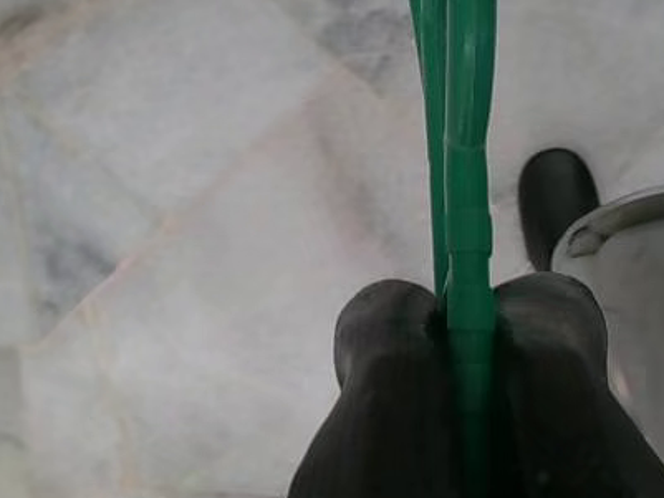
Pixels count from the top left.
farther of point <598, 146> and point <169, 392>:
point <169, 392>
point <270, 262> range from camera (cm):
64.8
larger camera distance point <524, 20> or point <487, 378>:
point <524, 20>
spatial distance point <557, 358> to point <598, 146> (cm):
55.0
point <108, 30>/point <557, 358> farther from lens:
point <108, 30>
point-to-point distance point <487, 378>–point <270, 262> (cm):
58.1
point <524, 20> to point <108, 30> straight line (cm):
38.3
